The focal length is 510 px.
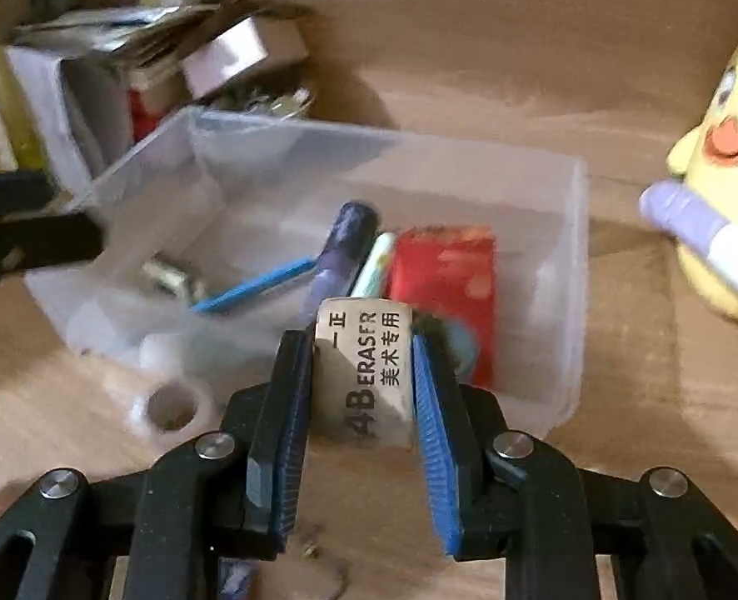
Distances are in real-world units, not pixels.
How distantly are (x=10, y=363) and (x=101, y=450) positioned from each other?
101 mm

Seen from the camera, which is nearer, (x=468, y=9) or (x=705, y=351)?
(x=705, y=351)

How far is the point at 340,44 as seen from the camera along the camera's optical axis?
1.219 ft

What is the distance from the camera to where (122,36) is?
0.952 feet

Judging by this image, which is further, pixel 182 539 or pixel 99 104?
pixel 99 104

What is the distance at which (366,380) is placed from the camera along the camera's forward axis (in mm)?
113

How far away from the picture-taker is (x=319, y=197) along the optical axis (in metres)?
0.329

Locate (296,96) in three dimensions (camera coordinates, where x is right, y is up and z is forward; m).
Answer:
(-0.054, 0.150, 0.357)

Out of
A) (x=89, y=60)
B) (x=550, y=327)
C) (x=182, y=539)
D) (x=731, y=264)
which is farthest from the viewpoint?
(x=89, y=60)

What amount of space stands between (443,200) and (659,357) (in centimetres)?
15.7

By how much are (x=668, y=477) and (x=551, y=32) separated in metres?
0.329

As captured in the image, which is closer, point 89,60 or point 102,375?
point 102,375

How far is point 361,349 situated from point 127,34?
1.004 ft

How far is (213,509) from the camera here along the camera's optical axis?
7.0 centimetres

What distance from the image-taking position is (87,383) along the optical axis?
10.17 inches

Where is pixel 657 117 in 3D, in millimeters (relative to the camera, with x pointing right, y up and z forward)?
(214, 125, 317)

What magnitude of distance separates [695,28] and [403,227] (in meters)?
0.248

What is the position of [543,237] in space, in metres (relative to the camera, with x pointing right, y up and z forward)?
(0.105, 0.036, 0.297)

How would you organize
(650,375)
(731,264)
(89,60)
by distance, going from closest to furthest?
1. (731,264)
2. (650,375)
3. (89,60)

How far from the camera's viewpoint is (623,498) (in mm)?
71

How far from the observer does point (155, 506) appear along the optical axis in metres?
0.065

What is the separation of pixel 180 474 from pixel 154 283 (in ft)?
0.773

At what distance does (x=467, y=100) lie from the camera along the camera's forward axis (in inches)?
14.48
